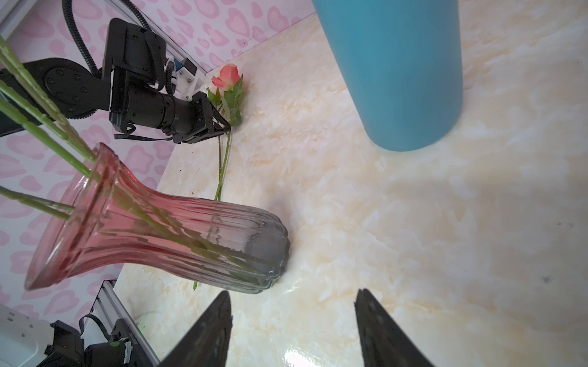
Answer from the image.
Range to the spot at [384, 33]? The spot at [384, 33] is at a depth of 13 cm.
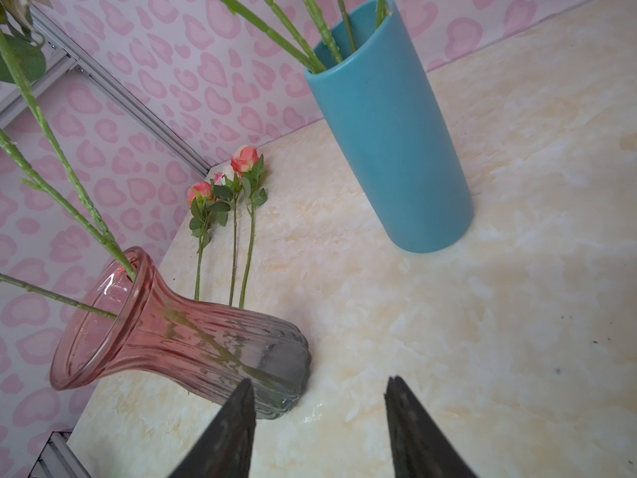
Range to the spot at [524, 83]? The spot at [524, 83] is at a depth of 35 cm.
